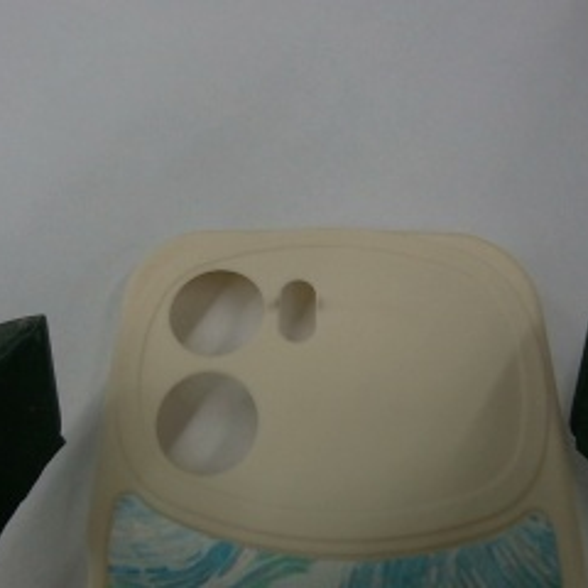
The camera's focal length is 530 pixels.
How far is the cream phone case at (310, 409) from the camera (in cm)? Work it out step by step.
Actual size ~ 8.3 cm
Endpoints: (106, 409), (557, 409)
Size in the image = 557 - 106 = 451 px
Distance from the camera = focal length * actual size / size in the image = 530 * 8.3 / 451 = 9.8 cm
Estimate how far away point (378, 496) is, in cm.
9.1
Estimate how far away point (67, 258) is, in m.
0.126
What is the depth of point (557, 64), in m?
0.143
